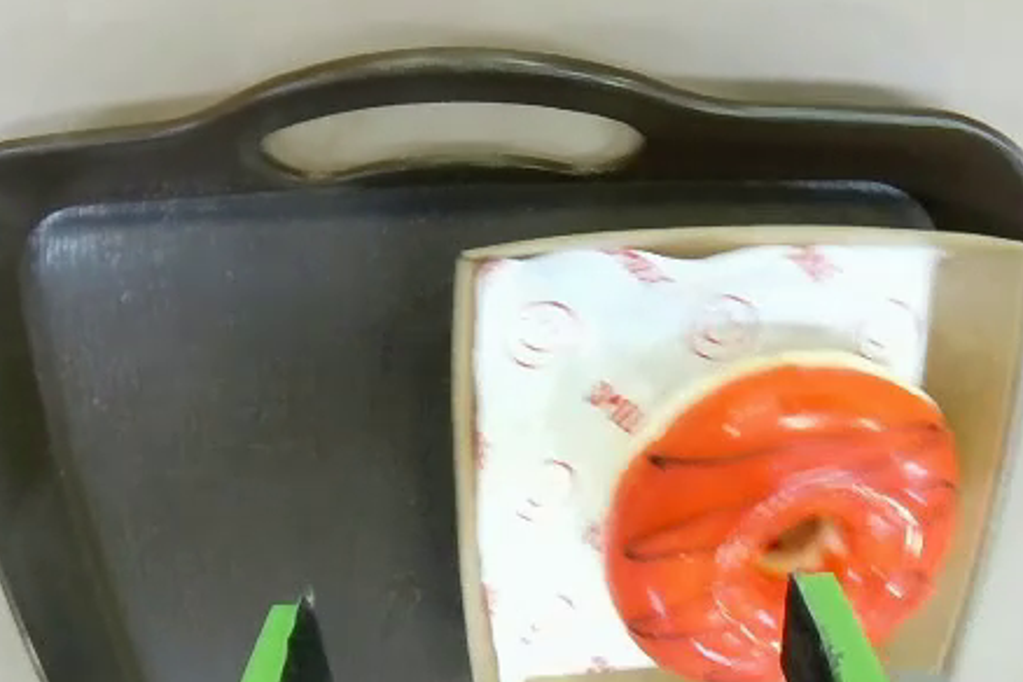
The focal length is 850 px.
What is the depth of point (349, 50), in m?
0.19
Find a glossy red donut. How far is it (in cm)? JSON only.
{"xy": [802, 465], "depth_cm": 18.6}
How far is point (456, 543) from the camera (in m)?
0.23
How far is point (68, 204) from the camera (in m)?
0.19
